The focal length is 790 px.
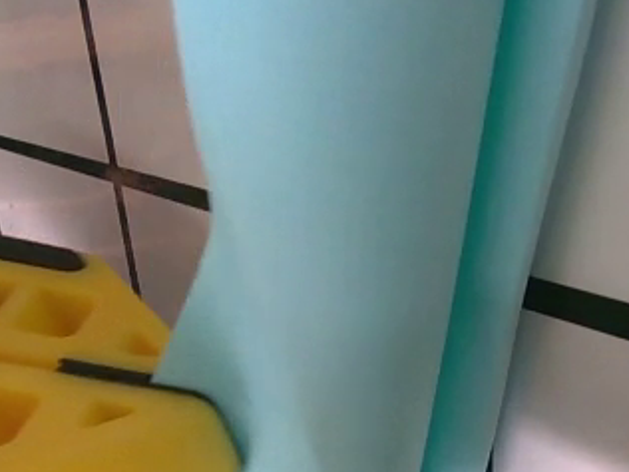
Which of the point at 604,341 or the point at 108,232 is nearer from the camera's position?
the point at 604,341

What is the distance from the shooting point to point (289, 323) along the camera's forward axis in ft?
0.29

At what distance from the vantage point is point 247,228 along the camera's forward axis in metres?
0.09

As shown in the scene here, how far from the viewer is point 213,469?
0.10 metres

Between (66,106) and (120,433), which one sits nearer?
(120,433)

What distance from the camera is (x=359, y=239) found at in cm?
8.1

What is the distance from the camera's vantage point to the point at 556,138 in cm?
7.7

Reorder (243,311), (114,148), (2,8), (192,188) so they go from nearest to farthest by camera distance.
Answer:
(243,311) < (192,188) < (114,148) < (2,8)

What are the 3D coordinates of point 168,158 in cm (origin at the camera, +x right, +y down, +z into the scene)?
(-2.7, -1.4, 14.8)

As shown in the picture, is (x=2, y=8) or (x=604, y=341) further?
(x=2, y=8)

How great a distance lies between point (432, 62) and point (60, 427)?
63 millimetres

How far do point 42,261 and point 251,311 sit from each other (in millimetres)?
50

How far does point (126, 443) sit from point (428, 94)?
5.7cm

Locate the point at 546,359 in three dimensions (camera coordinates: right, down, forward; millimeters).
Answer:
(26, 14, 86)

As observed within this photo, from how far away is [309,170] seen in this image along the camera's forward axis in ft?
0.26

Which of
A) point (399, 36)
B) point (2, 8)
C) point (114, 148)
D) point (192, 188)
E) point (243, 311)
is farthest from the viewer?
point (2, 8)

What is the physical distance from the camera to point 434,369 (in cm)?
9.0

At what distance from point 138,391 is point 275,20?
5.3 cm

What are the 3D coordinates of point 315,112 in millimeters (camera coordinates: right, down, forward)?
(0, -12, 77)

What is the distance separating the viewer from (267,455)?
10.1 centimetres

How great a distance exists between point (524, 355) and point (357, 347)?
0.77 inches

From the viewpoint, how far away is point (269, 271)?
0.09 m
